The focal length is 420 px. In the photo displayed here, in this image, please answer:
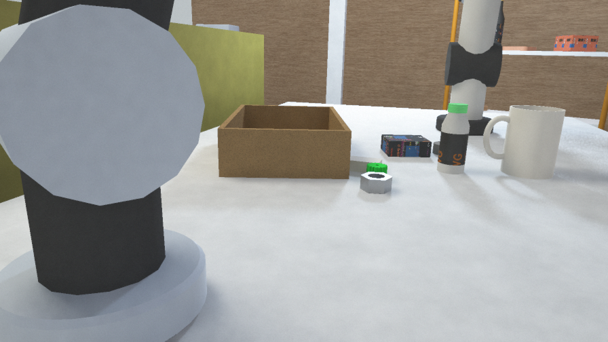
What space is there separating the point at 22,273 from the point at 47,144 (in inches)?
5.12

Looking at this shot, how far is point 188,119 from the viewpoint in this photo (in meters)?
0.261

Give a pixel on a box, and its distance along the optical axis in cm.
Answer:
(406,146), 79.5 cm

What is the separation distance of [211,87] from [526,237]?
0.992 m

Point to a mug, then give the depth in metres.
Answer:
[528, 140], 0.664 metres

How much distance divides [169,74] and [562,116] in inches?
24.90

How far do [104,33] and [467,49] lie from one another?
3.135ft

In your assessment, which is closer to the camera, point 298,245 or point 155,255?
point 155,255

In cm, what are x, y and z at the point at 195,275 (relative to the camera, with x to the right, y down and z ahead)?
(-7.7, 7.4, 29.8)

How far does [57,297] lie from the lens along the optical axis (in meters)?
0.264

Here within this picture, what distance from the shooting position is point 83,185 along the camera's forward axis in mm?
230

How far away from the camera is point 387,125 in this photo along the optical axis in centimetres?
116.0

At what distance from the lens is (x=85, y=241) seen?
0.259m

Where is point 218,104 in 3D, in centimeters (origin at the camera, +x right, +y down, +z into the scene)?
(-26.3, -20.4, 129.9)

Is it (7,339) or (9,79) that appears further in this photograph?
(7,339)

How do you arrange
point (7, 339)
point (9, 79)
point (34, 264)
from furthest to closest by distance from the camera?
point (34, 264), point (7, 339), point (9, 79)

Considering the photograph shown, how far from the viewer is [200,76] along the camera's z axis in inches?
46.16

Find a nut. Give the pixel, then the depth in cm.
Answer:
[376,184], 58.2 cm

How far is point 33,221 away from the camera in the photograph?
263mm

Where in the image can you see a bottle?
(454, 140)

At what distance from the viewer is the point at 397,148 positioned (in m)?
0.795
